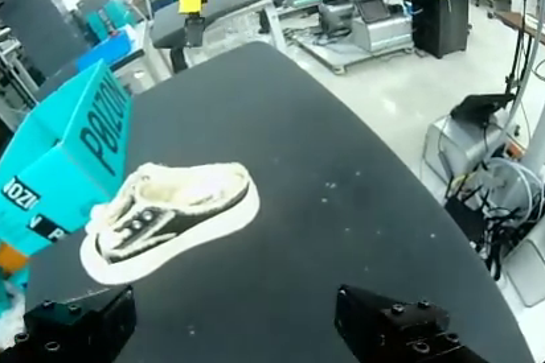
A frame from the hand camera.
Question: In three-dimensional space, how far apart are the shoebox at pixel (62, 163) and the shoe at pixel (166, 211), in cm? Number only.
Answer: 20.5

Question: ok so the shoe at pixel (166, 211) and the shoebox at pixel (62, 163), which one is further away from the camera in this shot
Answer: shoebox

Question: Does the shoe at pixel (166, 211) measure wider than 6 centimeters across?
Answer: Yes

